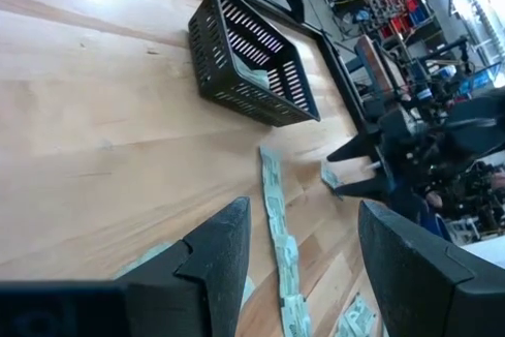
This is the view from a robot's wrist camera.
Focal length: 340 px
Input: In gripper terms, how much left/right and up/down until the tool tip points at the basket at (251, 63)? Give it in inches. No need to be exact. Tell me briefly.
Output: Approximately 2 inches left and 1 inch up.
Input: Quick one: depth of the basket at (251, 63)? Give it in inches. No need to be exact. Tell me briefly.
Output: Estimated at 16 inches.
